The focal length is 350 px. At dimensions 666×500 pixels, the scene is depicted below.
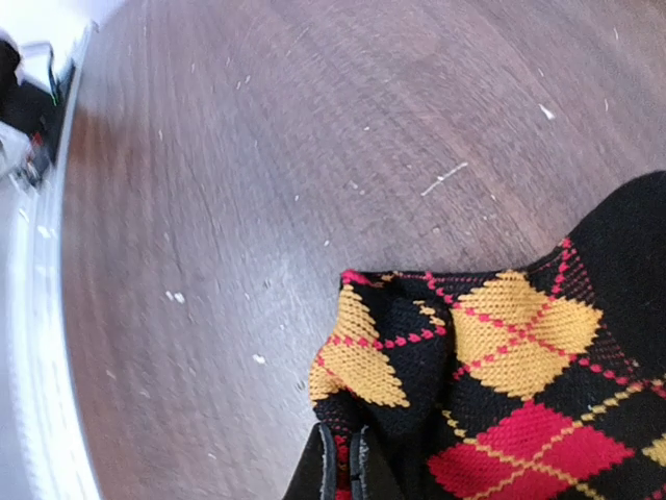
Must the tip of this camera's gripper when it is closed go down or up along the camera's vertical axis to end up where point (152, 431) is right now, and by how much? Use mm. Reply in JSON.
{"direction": "down", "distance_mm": 30}

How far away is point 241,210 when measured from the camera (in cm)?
13.9

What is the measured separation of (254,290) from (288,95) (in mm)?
86

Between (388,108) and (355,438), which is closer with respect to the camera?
(355,438)

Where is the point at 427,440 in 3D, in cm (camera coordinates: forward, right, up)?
(8.2, 2.4, -5.1)

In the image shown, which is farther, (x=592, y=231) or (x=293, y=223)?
(x=293, y=223)

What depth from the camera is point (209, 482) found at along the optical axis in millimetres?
114

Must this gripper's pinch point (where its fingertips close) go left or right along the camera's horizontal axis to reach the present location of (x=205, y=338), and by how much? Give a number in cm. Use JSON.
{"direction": "left", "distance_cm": 5.4}

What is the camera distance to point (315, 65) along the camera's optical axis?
0.474ft

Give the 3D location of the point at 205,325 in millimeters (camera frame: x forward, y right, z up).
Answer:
(133, -53, -31)

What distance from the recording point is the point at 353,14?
145mm

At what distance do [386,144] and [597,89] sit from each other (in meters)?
0.081

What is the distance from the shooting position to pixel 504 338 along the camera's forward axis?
0.078 metres

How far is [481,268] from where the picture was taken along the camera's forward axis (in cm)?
9.6

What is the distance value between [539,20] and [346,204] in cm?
11.1

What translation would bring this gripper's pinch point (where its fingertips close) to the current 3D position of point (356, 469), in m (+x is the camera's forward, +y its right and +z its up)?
(-0.023, 0.003, 0.004)

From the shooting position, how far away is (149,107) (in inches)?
7.89

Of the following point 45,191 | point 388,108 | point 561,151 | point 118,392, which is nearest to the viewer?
point 561,151

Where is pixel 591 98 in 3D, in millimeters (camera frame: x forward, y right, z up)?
(92, 87, 51)

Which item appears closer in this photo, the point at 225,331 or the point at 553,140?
the point at 553,140

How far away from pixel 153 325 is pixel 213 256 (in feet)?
0.157

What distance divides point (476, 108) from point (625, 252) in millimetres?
68

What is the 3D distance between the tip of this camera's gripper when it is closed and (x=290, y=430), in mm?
24

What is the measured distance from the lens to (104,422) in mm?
148

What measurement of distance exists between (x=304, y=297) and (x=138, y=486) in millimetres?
136

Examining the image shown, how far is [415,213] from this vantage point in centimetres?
10.9

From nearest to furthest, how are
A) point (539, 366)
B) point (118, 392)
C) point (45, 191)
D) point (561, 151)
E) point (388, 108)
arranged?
point (539, 366), point (561, 151), point (388, 108), point (118, 392), point (45, 191)
